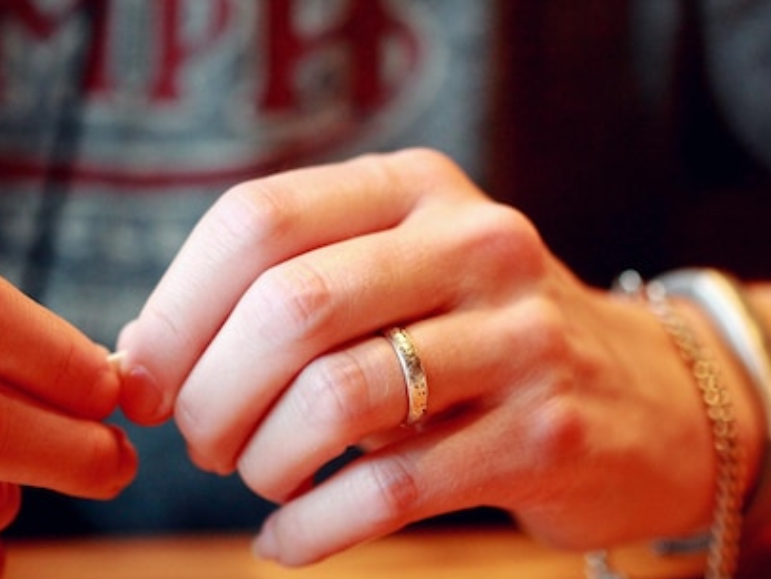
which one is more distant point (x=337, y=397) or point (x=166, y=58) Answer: Point (x=166, y=58).
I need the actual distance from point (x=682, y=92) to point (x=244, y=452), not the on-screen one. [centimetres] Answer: 19.0 centimetres.
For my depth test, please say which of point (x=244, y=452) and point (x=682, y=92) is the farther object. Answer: Point (x=682, y=92).
